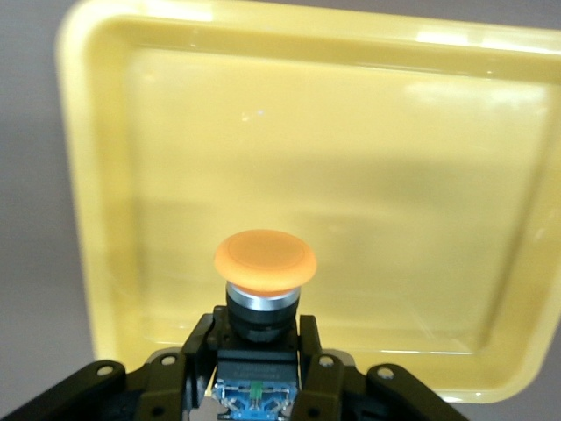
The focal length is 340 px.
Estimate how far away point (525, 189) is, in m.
0.241
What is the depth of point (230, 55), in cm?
20.7
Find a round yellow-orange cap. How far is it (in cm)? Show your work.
Location: (266, 262)
Endpoints: (215, 262), (316, 262)
Apparent span = 316 − 215 = 101 px
True span ≈ 3.7 cm
Distance = focal length × true span ÷ apparent span = 340 × 3.7 ÷ 101 = 12.5 cm
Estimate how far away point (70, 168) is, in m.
0.228
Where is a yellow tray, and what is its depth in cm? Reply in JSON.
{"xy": [394, 140], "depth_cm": 22.8}
